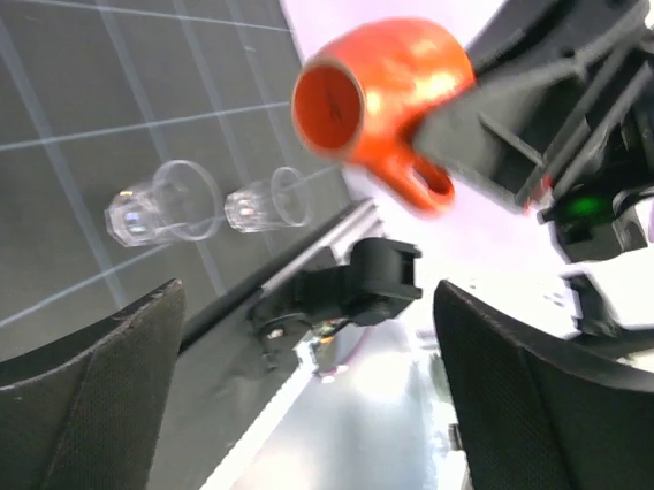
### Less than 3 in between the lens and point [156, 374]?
No.

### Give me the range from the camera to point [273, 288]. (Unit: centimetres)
51 cm.

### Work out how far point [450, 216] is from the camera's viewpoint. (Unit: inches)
30 in.

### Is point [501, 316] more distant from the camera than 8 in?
No.

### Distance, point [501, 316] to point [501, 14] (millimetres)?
160 mm.

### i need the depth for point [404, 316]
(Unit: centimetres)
82 cm.

